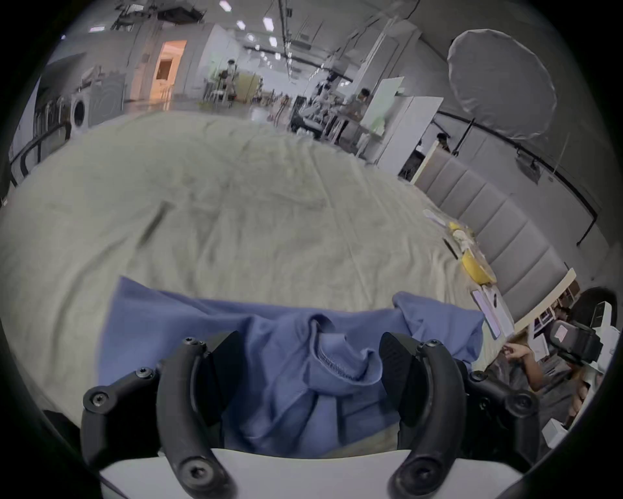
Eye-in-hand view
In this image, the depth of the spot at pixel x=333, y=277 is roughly 239 mm.
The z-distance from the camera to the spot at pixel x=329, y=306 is 205 mm.
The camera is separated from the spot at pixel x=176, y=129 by 410 mm.
